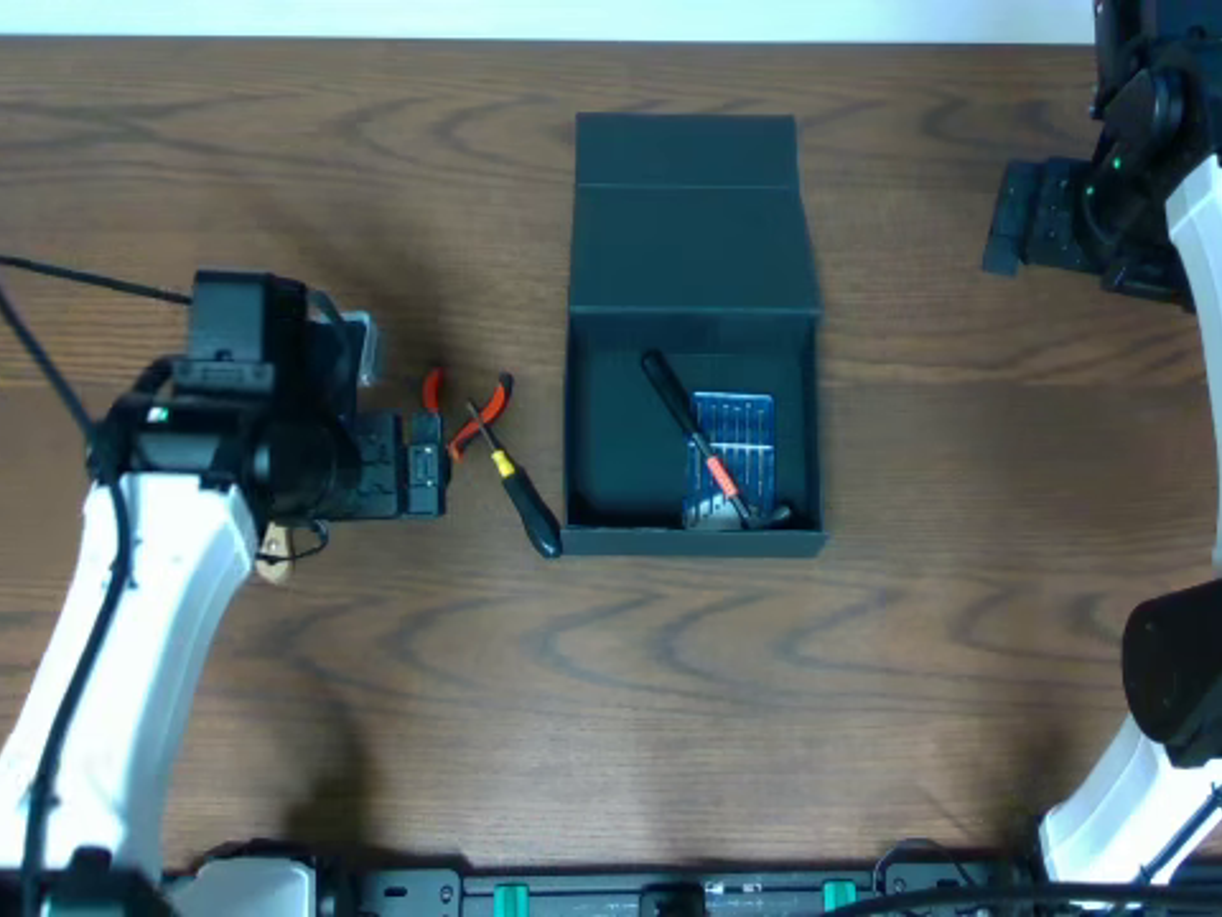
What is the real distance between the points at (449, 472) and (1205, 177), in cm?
48.9
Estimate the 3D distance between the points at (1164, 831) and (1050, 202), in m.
0.353
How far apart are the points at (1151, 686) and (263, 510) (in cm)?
42.0
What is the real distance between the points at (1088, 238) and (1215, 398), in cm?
18.0
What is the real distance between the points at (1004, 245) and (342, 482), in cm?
42.5
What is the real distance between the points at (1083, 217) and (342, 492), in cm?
45.6
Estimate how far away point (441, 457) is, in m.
0.725
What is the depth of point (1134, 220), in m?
0.596
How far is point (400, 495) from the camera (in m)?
0.711
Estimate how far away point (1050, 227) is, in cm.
68.1
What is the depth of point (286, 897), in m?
0.647
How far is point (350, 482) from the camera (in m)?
0.698
